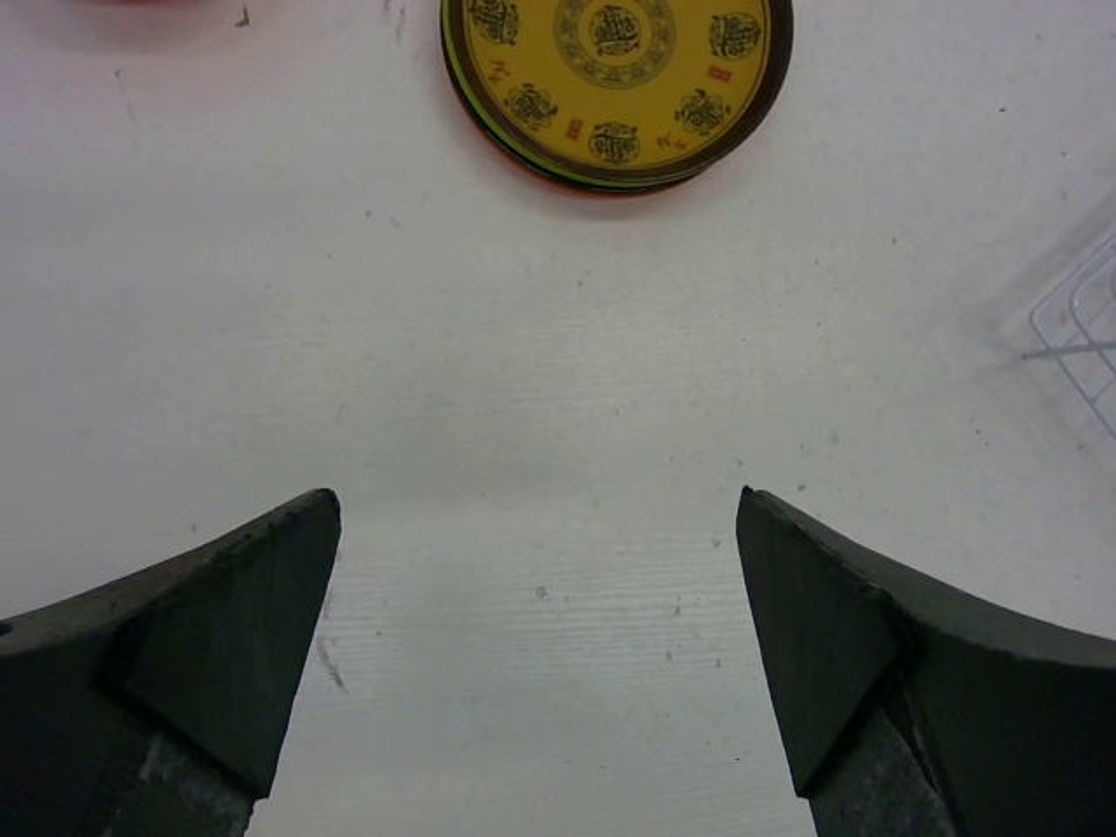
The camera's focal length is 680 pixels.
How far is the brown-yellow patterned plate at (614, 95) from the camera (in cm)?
30.0
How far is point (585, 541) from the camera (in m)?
0.315
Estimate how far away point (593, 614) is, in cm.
31.4
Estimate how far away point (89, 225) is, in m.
0.294
